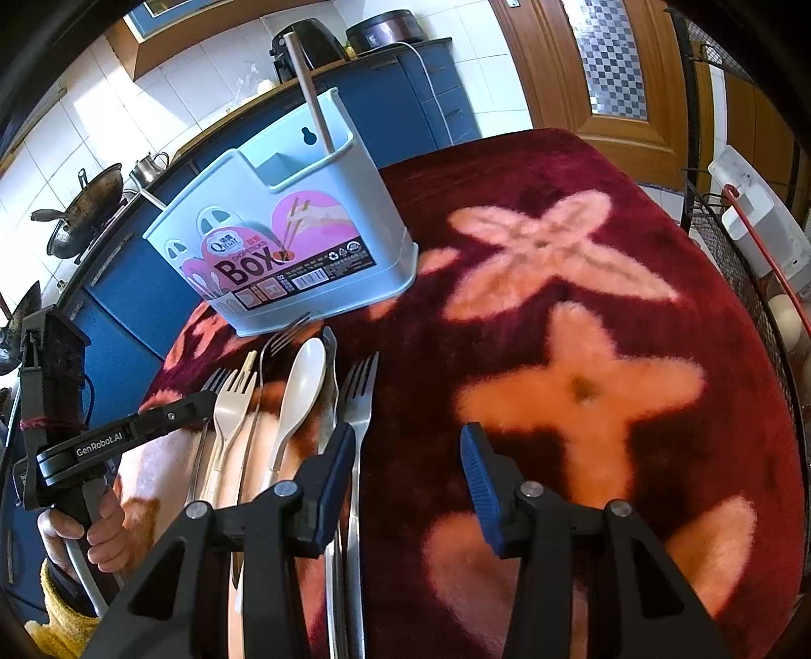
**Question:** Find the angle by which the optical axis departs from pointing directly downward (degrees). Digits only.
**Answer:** 48

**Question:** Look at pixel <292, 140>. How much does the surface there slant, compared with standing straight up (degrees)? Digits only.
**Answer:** 4

